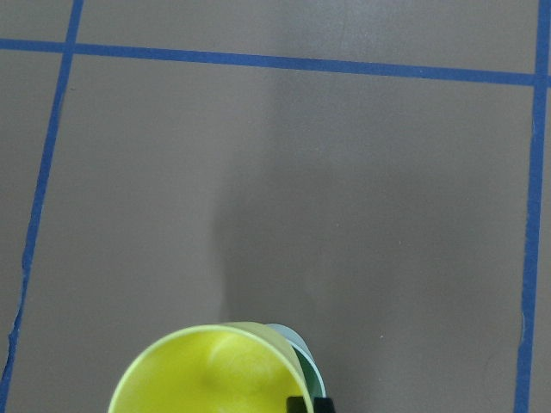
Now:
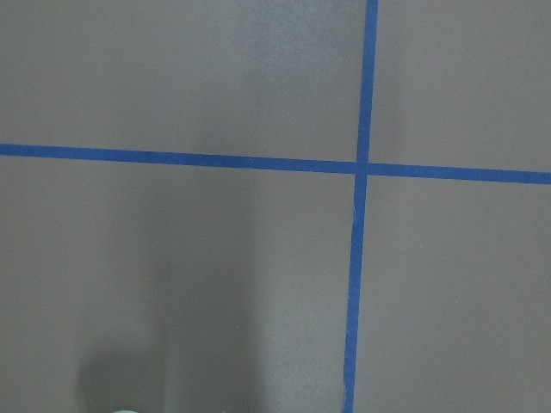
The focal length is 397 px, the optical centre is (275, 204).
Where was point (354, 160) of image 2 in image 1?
[532, 72]
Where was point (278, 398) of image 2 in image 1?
[445, 325]
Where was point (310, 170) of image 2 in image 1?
[483, 81]
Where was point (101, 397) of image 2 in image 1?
[246, 310]
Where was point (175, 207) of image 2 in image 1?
[337, 115]
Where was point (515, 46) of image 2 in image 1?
out of view
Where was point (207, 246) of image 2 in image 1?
[370, 155]
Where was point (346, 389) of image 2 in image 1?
[524, 319]
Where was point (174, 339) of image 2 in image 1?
[330, 252]
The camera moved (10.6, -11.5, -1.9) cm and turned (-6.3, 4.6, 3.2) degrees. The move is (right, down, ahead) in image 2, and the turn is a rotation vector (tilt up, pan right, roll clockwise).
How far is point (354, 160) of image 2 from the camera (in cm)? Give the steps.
In image 1: (532, 72)
Lens distortion: small
With the camera's turn undone = (532, 72) rotated by (6.3, -4.6, -3.2) degrees = (490, 16)
Parallax in y = 16 - 160 = -144 px
Pixels from centre = 16 - 204 = -188 px
Depth = (focal length * move down - pixels from centre * move ahead) / parallax = (397 * (-11.5) - (-188) * (-1.9)) / (-144) = (-4565.5 - 357.2) / (-144) = -4922.7 / (-144) = 34.2 cm
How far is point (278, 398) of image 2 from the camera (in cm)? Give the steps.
In image 1: (445, 325)
Lens distortion: small
With the camera's turn undone = (445, 325) rotated by (6.3, -4.6, -3.2) degrees = (410, 268)
Parallax in x = 410 - 278 = 132 px
Pixels from centre = 410 - 275 = 135 px
Depth = (focal length * move right - pixels from centre * move ahead) / parallax = (397 * 10.6 - 135 * (-1.9)) / 132 = (4208.2 - (-256.5)) / 132 = 4464.7 / 132 = 33.8 cm
